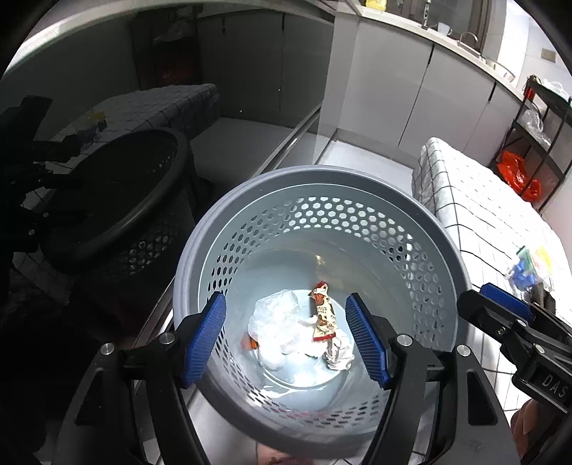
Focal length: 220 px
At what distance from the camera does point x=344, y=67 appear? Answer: Roughly 663 mm
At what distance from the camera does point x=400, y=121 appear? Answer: Roughly 889 mm
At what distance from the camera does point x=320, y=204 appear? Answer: Roughly 256 mm
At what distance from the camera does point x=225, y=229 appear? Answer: Roughly 193 mm
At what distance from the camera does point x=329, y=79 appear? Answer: Roughly 524 mm
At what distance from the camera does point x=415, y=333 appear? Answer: Roughly 210 mm
